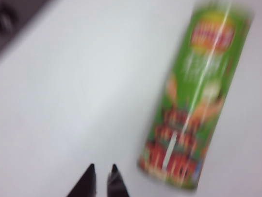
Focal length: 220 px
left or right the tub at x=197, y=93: right
